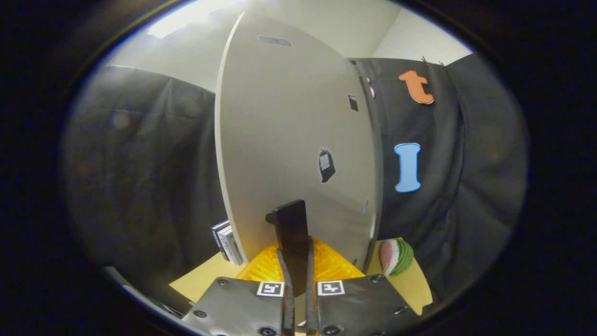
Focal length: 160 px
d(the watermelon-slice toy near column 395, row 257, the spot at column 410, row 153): 59.9 centimeters
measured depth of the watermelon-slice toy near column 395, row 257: 48.9 centimeters
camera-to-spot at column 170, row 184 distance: 72.1 centimeters
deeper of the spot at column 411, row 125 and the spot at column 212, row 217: The spot at column 212, row 217
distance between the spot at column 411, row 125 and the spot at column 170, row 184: 142.9 centimeters
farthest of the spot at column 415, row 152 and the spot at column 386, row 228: The spot at column 386, row 228
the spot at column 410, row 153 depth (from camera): 68.3 centimeters
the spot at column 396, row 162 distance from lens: 72.7 centimeters
